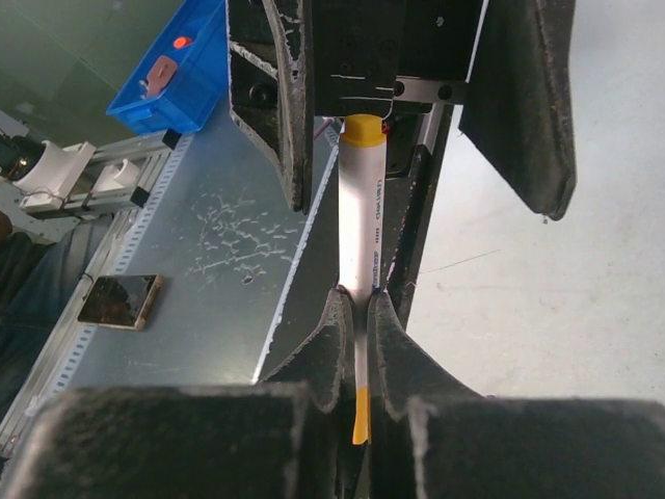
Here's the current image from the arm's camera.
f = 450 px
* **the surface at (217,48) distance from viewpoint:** 78.8 centimetres
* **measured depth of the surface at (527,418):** 3.1 centimetres
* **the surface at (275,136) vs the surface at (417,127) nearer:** the surface at (275,136)
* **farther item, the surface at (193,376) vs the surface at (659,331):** the surface at (193,376)
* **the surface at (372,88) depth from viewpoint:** 16.3 centimetres
